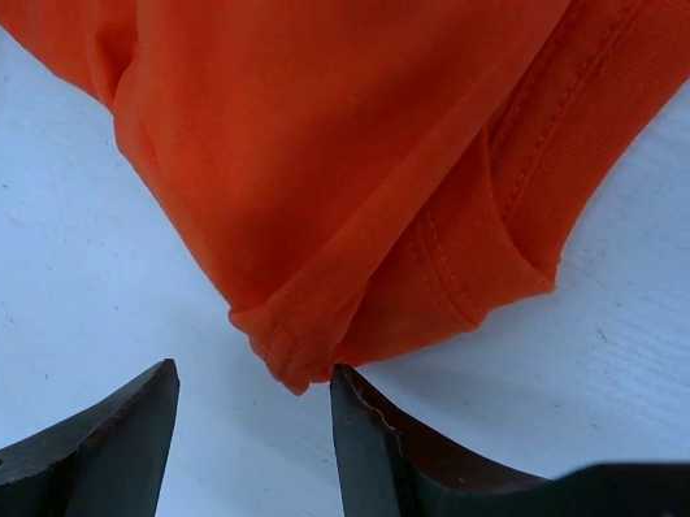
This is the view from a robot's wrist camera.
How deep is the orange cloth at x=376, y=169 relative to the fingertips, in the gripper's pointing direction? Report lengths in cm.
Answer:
About 2.9 centimeters
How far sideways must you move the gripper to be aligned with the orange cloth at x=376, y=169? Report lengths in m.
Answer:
Right 0.032 meters
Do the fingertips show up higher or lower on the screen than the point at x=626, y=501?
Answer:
Higher
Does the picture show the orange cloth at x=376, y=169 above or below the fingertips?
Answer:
Above
